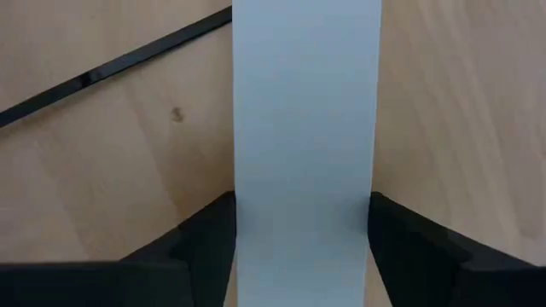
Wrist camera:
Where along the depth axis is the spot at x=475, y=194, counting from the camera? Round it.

4 inches.

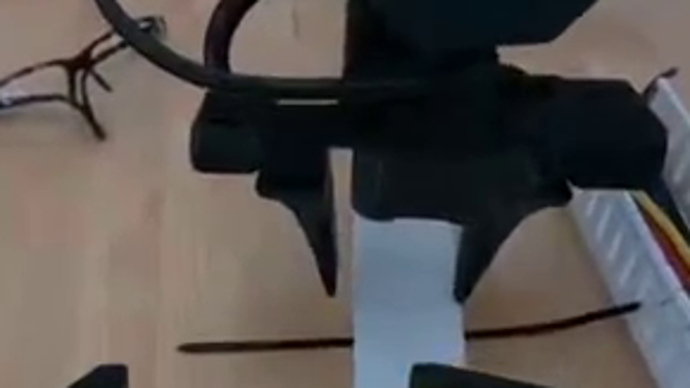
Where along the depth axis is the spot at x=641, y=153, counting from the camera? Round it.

12 inches.

